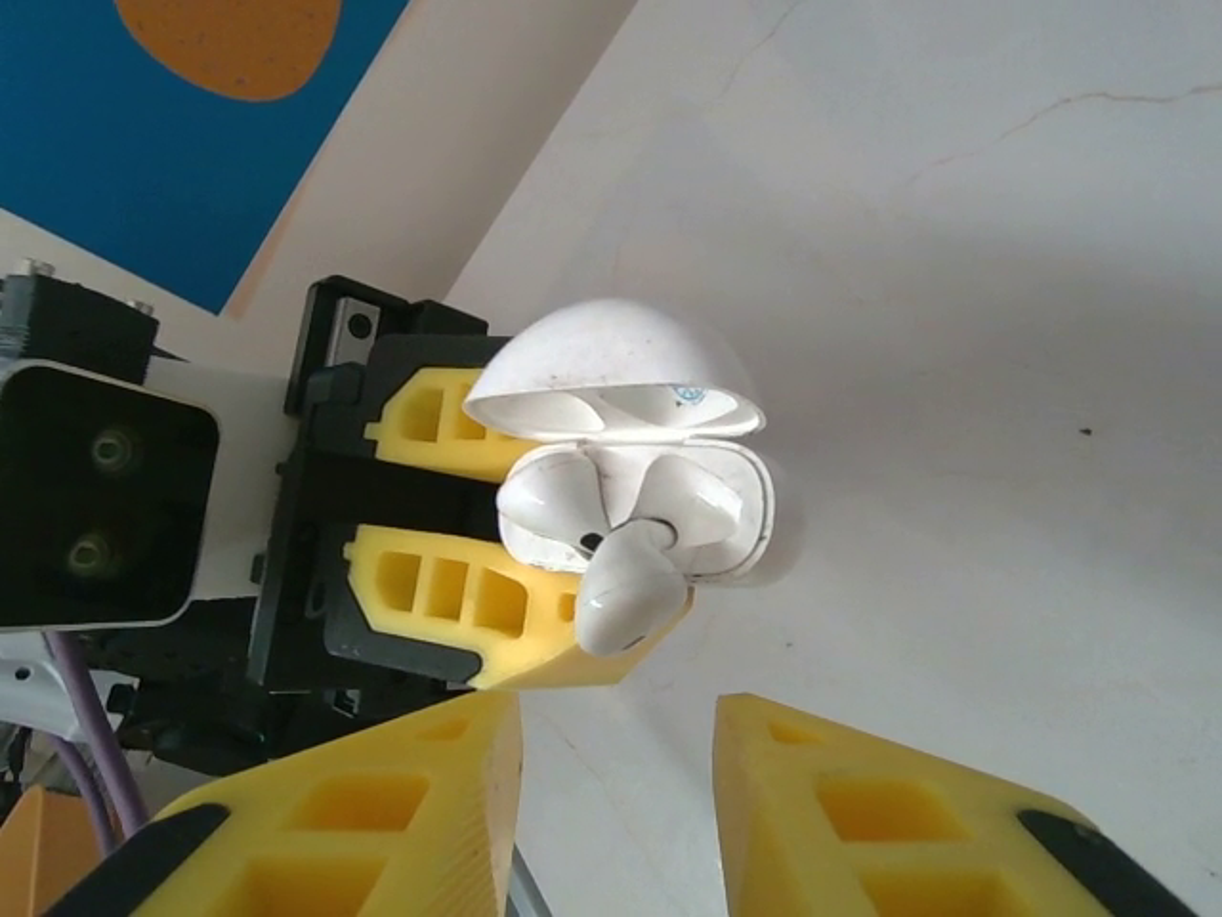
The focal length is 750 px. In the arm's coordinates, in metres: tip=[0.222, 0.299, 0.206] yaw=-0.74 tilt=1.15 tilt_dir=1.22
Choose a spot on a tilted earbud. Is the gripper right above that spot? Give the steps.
Tilted earbud: at (632, 591)
Spot straight below the gripper: (1044, 833)
Error right in the image ≈ 0.004 m
Error up in the image ≈ 0.016 m
Image right, in the arm's axes = (cos(yaw), sin(yaw)) = (cos(-0.74), sin(-0.74)) = (0.738, -0.674)
Image up, in the arm's axes = (-sin(yaw), cos(yaw)) = (0.674, 0.738)
Move = error right · image right + error up · image up = 0.004 · (0.738, -0.674) + 0.016 · (0.674, 0.738) = (0.014, 0.009) m
Target = tip + move = (0.222, 0.299) + (0.014, 0.009) = (0.236, 0.308) m
Length of the move = √(0.014² + 0.009²) = 0.017 m
Lined up (within 0.02 m)? 0.017 < 0.02, so yes
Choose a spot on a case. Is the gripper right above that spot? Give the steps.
Case: at (737, 516)
Spot straight below the gripper: (1044, 833)
Error right in the image ≈ 0.015 m, after correcting for the viewing angle (in raw pixels, the point is left of the landing spot)
Error up in the image ≈ 0.026 m
Image right, in the arm's axes = (cos(yaw), sin(yaw)) = (cos(-0.74), sin(-0.74)) = (0.738, -0.674)
Image up, in the arm's axes = (-sin(yaw), cos(yaw)) = (0.674, 0.738)
Move = error right · image right + error up · image up = 0.015 · (0.738, -0.674) + 0.026 · (0.674, 0.738) = (0.029, 0.009) m
Target = tip + move = (0.222, 0.299) + (0.029, 0.009) = (0.251, 0.308) m
Length of the move = √(0.029² + 0.009²) = 0.030 m
Lined up (within 0.02 m)? 0.030 ≥ 0.02, so no
